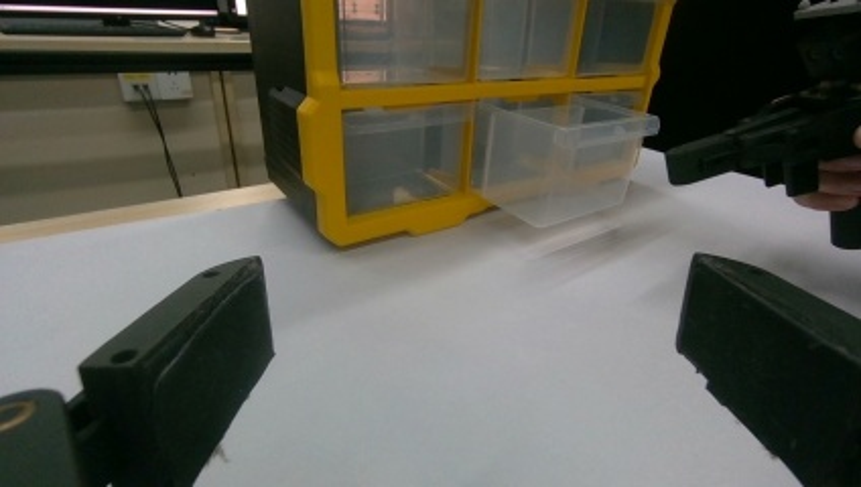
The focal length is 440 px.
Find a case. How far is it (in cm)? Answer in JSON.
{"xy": [407, 92], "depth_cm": 32.0}
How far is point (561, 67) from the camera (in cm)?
41.1
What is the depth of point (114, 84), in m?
1.03
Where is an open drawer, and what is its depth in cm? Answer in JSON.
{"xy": [563, 153], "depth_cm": 31.5}
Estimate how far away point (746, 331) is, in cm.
7.8
